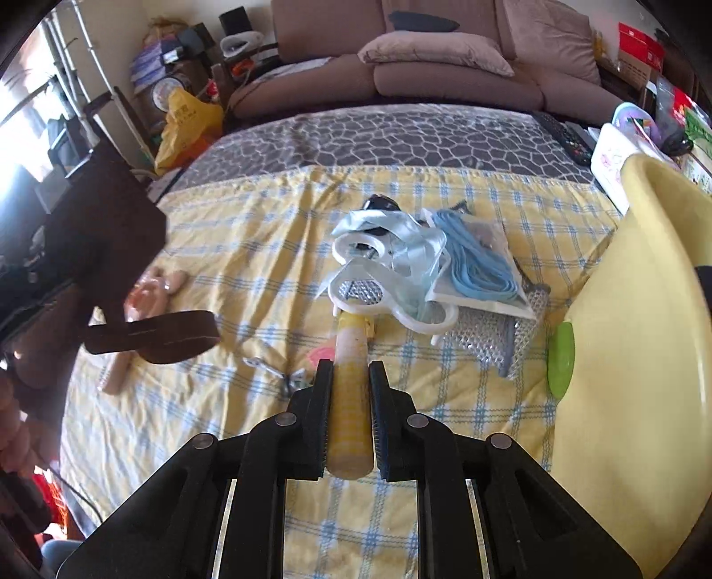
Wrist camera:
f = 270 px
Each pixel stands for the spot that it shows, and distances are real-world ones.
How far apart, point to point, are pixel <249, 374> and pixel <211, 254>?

16.4 centimetres

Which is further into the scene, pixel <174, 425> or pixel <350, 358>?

pixel <174, 425>

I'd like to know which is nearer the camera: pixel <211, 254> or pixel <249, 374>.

pixel <249, 374>

